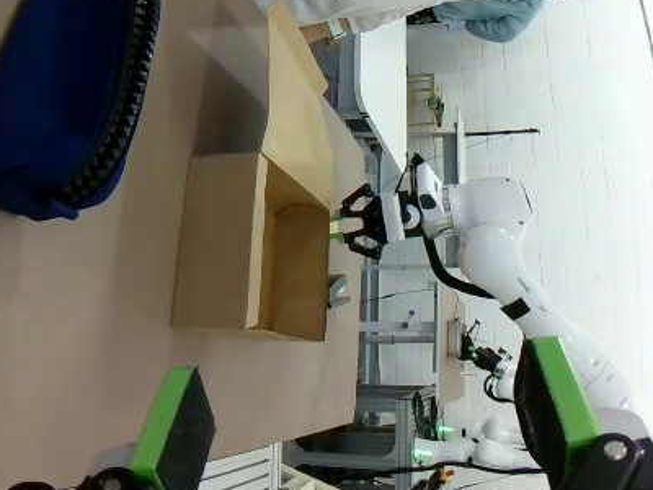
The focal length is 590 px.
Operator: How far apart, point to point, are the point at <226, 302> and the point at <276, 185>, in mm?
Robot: ~194mm
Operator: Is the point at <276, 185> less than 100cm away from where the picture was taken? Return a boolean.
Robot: true
